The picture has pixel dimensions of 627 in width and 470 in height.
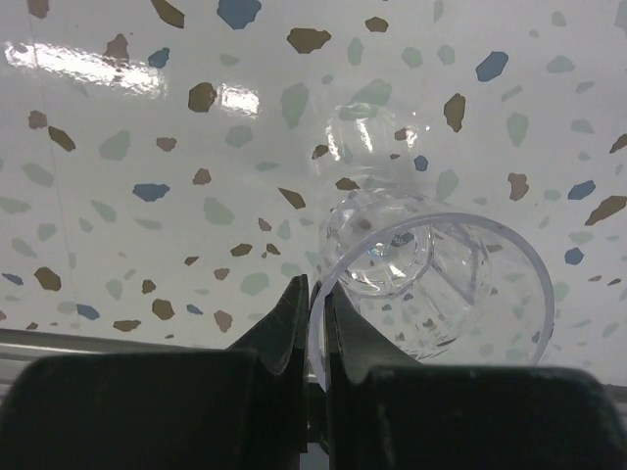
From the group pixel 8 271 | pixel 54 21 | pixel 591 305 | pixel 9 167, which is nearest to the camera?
pixel 54 21

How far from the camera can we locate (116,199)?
0.693 feet

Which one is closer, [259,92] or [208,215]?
[259,92]

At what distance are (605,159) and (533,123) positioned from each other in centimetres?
5.4

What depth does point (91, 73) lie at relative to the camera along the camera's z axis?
0.176m

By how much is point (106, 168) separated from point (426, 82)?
170mm

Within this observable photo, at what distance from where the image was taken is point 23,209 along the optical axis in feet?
0.693

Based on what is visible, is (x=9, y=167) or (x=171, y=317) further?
(x=171, y=317)

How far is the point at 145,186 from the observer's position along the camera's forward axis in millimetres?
208

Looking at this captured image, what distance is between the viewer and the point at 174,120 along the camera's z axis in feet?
0.624

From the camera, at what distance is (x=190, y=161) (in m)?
0.202

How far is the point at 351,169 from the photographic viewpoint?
0.691 ft

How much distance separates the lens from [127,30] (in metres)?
0.167

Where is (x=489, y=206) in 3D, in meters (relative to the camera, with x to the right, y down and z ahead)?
(0.100, -0.021, 0.229)

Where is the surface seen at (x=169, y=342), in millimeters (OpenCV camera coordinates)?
(-109, 73, 276)

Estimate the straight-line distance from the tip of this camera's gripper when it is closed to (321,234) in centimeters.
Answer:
8.5

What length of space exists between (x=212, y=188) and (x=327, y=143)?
6.8 centimetres

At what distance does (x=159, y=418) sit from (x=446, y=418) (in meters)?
0.023

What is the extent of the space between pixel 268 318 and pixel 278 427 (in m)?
0.047

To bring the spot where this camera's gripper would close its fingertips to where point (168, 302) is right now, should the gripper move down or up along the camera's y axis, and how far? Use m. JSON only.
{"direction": "down", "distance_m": 0.023}

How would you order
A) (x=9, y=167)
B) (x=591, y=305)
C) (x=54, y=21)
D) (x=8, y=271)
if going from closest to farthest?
(x=54, y=21)
(x=9, y=167)
(x=8, y=271)
(x=591, y=305)

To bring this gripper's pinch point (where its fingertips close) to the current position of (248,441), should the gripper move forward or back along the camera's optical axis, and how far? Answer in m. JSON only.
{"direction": "back", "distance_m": 0.111}

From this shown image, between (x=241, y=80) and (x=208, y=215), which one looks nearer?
(x=241, y=80)

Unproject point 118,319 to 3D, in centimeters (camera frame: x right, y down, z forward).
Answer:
(-13.8, 5.4, 26.1)

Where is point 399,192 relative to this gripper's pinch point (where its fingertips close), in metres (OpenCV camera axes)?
(0.046, -0.046, 0.071)

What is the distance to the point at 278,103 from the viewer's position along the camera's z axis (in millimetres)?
189

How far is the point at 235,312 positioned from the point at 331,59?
17.1 cm
